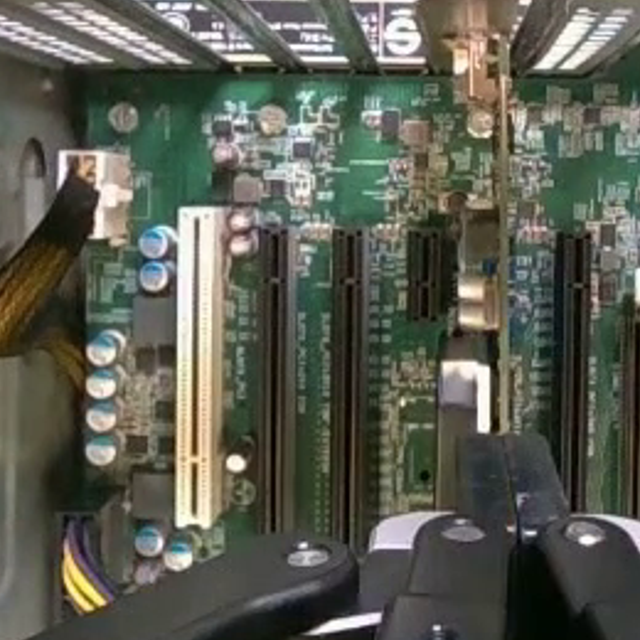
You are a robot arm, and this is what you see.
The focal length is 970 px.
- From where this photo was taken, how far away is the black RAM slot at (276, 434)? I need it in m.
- 0.265 meters
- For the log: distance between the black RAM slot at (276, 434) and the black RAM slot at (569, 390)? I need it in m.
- 0.081 meters
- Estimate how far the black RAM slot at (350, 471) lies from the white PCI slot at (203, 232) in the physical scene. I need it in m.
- 0.077 meters
